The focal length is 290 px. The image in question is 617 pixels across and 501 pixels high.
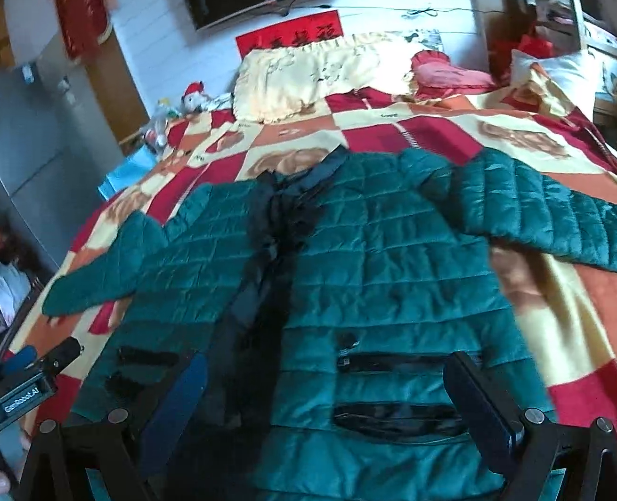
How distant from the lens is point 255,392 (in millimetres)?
201

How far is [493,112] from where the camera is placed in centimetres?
57.3

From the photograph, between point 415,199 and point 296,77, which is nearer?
point 415,199

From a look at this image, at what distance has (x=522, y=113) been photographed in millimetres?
540

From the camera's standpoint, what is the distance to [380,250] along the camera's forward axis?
29.4 cm

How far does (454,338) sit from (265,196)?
33.4 cm

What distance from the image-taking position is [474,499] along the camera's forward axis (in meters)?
0.102

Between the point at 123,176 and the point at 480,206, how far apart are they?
127.1 centimetres

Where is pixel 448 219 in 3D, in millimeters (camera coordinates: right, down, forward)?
(152, -36, 291)

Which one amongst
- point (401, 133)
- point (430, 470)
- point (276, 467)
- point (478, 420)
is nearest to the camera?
point (478, 420)

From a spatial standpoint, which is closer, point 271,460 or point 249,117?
point 271,460

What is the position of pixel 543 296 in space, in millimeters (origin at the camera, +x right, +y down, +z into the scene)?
(228, 40, 212)

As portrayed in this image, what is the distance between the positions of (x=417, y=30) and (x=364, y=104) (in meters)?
0.505

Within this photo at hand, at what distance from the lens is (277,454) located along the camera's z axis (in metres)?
0.157

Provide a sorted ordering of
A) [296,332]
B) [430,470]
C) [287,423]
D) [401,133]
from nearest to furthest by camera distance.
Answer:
[430,470], [287,423], [296,332], [401,133]

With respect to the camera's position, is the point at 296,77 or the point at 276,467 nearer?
the point at 276,467

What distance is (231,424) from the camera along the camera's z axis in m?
0.185

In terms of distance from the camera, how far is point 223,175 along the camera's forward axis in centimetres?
65.5

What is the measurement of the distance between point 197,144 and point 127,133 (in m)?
0.879

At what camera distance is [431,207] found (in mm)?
312

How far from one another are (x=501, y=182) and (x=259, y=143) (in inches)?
26.15

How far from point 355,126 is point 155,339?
643 millimetres

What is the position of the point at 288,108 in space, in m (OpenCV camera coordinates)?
(-0.081, -0.566, 1.052)
